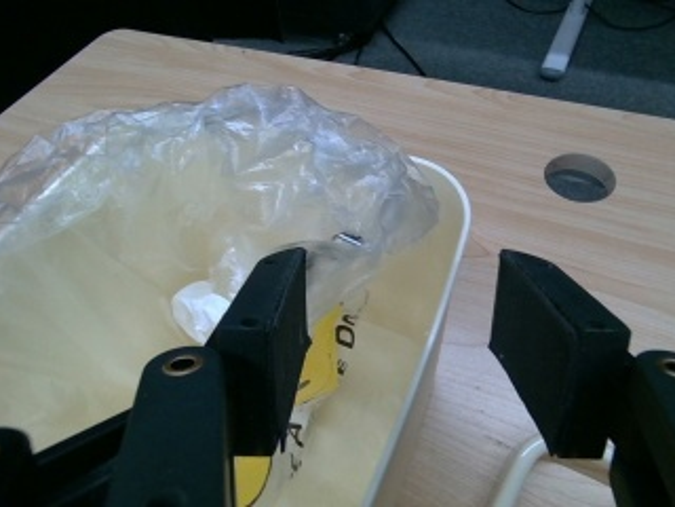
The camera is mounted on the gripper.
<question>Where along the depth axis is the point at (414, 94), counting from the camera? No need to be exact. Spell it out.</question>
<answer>four hundred eight millimetres</answer>
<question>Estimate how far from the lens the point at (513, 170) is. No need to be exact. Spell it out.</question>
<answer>three hundred forty millimetres</answer>
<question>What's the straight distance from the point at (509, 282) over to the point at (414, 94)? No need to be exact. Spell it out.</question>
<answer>three hundred fifty millimetres</answer>
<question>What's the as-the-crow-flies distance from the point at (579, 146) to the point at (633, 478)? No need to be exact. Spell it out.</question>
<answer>three hundred thirty-five millimetres</answer>
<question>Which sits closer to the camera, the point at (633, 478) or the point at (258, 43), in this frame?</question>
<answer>the point at (633, 478)</answer>
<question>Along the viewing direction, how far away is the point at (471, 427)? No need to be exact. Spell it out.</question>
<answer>two hundred forty-two millimetres</answer>
